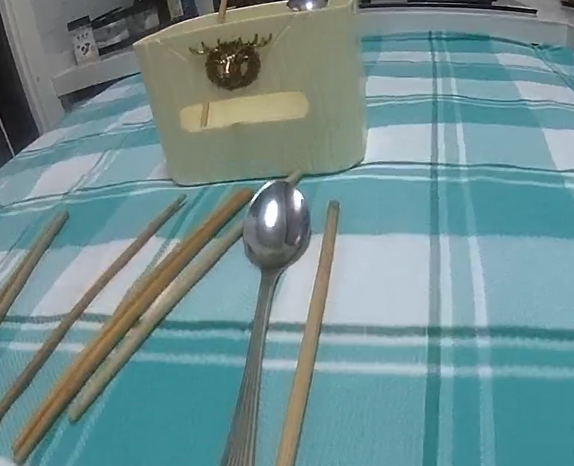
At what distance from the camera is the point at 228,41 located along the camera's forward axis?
298mm

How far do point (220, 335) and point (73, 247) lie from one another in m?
0.178

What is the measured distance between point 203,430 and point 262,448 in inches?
1.10

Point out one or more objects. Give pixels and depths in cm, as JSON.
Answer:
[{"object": "cream utensil holder", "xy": [265, 99], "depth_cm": 32.2}, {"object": "metal spoon", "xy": [265, 314], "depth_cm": 22.6}]

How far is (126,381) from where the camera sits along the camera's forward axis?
20.7 cm

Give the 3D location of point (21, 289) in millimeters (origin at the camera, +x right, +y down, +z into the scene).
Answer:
(-196, 30, 301)

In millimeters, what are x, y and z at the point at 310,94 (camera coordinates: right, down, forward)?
(14, -97, 315)

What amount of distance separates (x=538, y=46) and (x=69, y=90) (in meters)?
0.936

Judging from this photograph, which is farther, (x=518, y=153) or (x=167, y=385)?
(x=518, y=153)

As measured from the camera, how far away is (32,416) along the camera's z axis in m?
0.189

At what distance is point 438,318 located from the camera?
0.671ft

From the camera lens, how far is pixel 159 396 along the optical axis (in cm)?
19.5

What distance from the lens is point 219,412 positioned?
0.182 m

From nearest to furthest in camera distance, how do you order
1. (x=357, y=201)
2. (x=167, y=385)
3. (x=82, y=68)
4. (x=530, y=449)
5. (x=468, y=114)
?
(x=530, y=449), (x=167, y=385), (x=357, y=201), (x=468, y=114), (x=82, y=68)

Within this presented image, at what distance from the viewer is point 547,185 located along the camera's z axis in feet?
0.955

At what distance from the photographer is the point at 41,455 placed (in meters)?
0.175

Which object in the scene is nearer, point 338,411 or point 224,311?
point 338,411

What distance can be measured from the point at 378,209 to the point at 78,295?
199mm
